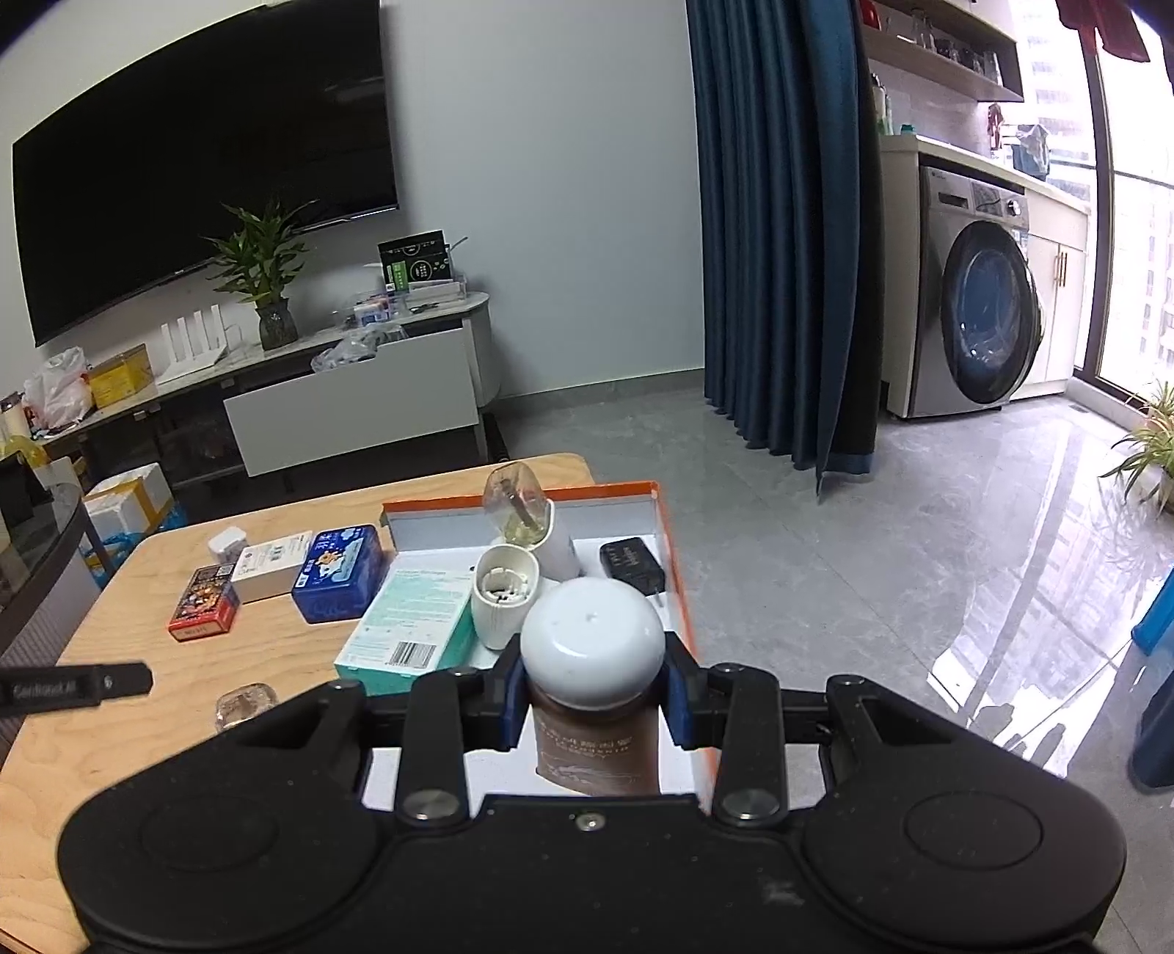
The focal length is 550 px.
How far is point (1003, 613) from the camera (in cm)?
82.7
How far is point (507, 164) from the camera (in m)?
1.344
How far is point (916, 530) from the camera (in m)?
1.067
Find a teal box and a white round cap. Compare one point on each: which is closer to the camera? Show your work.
Teal box: at (413, 630), depth ≈ 32.4 cm
White round cap: at (593, 637), depth ≈ 10.4 cm
Depths: 10.4 < 32.4
Answer: white round cap
